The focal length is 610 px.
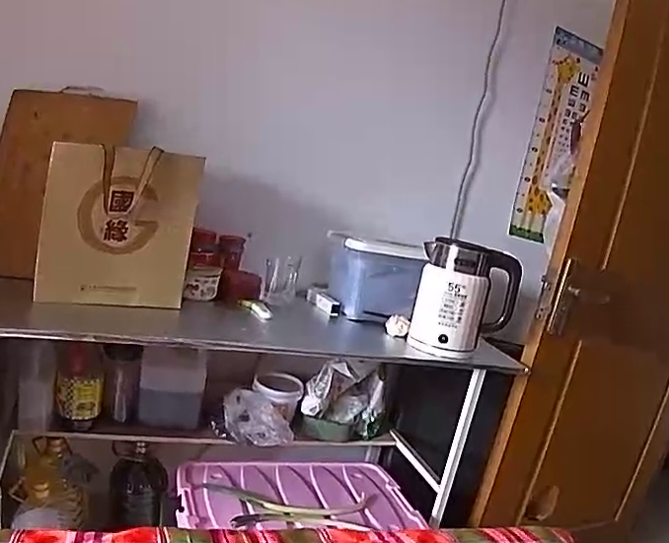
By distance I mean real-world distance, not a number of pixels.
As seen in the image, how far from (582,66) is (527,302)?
79.0 centimetres

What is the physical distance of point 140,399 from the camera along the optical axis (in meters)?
1.36

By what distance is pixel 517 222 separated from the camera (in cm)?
176.4

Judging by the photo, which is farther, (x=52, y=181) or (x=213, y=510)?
(x=213, y=510)

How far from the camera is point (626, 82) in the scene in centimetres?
125.3

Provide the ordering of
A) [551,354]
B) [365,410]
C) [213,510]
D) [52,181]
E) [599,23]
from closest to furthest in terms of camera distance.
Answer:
[52,181], [213,510], [551,354], [365,410], [599,23]

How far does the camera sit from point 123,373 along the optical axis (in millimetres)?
1353

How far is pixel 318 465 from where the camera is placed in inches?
58.25

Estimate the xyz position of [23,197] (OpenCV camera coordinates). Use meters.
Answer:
(-0.705, -0.217, 1.272)

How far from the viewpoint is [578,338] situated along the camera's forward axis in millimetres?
1375

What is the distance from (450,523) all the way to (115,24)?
1.47 meters

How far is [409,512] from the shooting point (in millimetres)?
1304

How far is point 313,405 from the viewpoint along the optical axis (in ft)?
4.88

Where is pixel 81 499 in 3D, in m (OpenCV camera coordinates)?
(-0.641, 0.522, 1.337)

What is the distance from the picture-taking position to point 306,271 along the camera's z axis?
1585 mm

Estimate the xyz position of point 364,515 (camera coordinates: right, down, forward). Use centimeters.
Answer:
(6.4, 53.8, 126.1)

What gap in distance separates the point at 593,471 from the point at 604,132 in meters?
0.95

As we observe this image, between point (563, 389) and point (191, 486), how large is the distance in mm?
921

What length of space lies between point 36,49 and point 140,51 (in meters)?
0.25

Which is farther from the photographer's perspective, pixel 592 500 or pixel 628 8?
pixel 592 500

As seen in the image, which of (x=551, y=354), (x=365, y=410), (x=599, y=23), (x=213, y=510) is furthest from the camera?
(x=599, y=23)

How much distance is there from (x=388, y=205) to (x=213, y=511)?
2.959 feet

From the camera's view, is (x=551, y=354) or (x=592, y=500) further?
(x=592, y=500)
